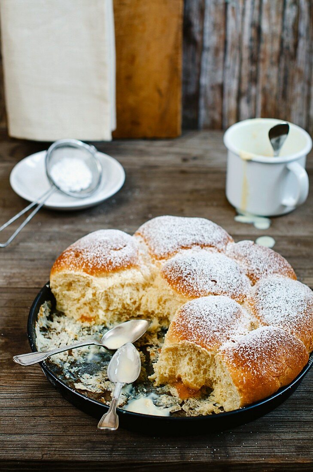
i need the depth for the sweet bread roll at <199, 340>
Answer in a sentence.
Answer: The depth is 65.3 centimeters.
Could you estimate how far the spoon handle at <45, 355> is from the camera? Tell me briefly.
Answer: About 66.3 centimeters.
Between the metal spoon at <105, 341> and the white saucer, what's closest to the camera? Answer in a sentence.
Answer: The metal spoon is the nearer one.
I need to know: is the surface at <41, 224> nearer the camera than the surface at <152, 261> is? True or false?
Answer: False
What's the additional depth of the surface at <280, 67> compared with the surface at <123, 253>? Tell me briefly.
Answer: 37.9 centimeters.
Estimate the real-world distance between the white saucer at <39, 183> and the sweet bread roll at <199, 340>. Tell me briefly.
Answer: 44.5 centimeters or so.
